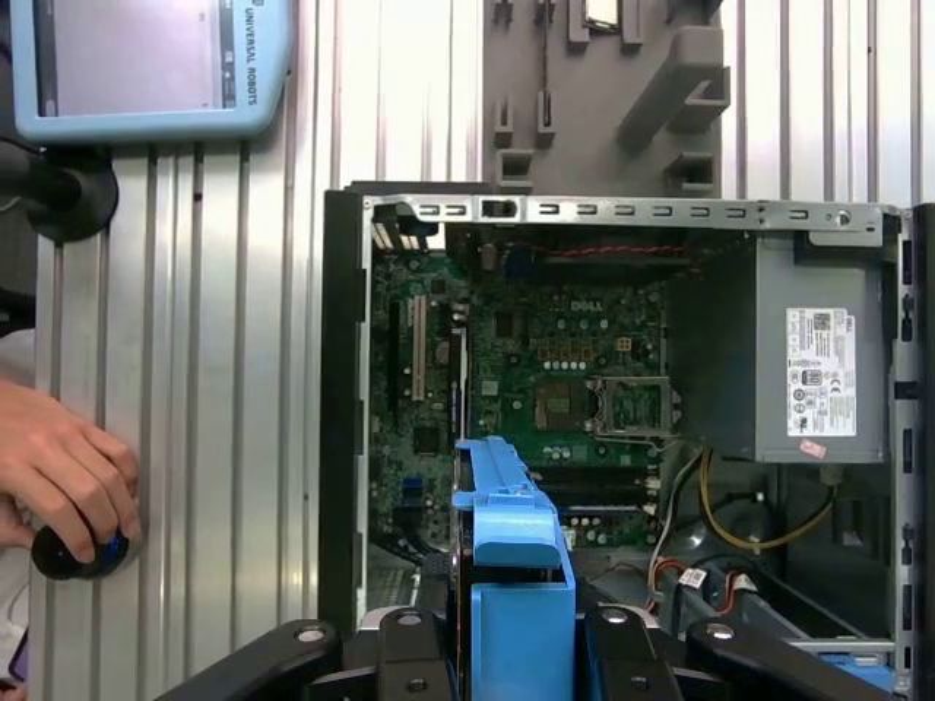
Q1. Estimate depth: the grey power supply. [millimeters]
A1. 347 millimeters

Q2. Any idea how wide the grey power supply is, in millimeters?
A2. 156 millimeters

